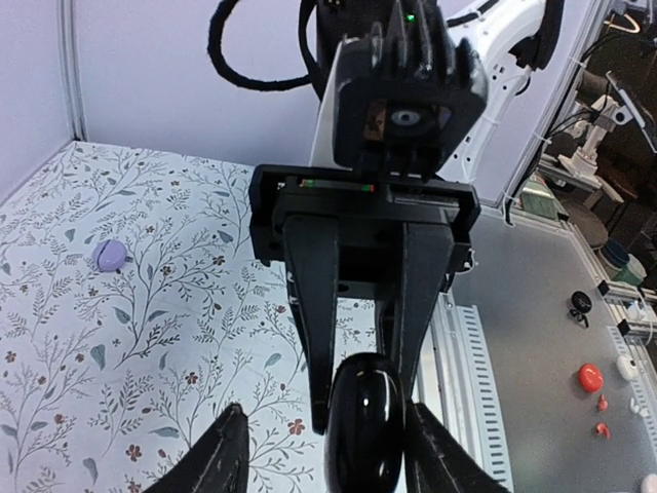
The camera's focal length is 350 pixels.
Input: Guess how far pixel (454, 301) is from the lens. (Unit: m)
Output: 0.501
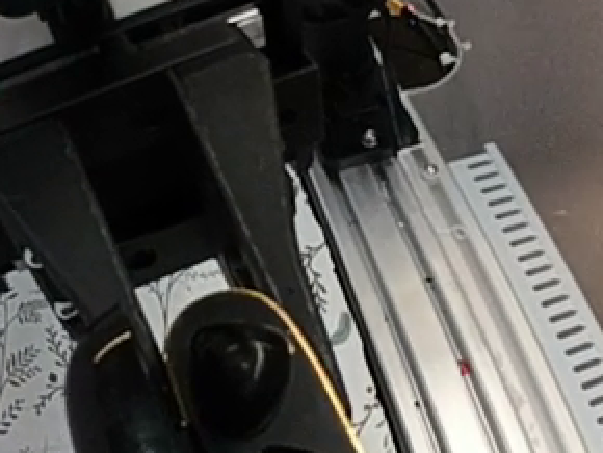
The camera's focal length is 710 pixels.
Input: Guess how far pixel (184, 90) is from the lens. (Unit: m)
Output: 0.140
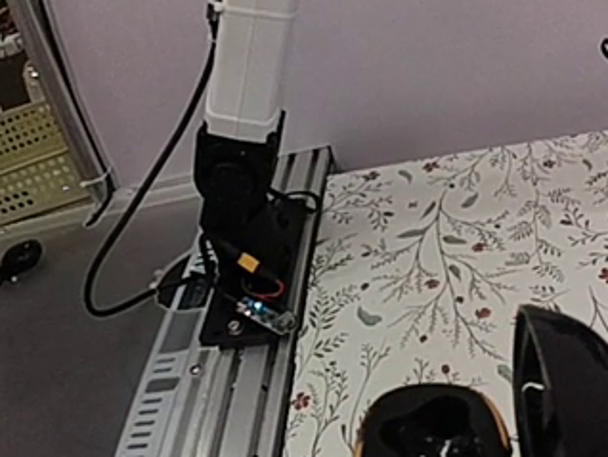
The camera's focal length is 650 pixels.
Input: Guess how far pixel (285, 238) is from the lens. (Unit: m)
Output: 0.598
